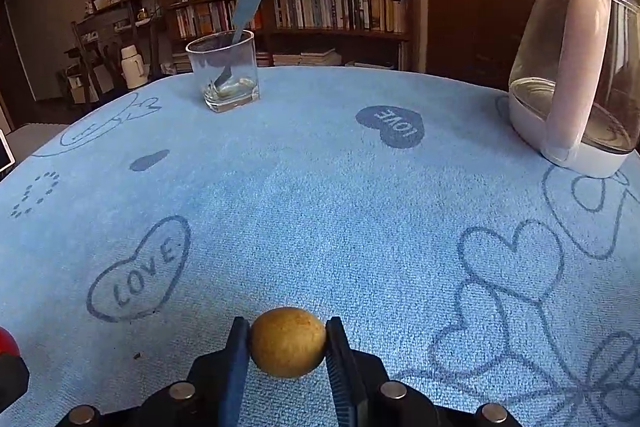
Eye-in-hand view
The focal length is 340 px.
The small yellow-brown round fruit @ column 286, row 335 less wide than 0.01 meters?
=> Nope.
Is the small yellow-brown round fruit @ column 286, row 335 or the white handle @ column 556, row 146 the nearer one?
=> That's the small yellow-brown round fruit.
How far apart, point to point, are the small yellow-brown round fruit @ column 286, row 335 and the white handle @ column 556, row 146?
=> Around 258 millimeters.
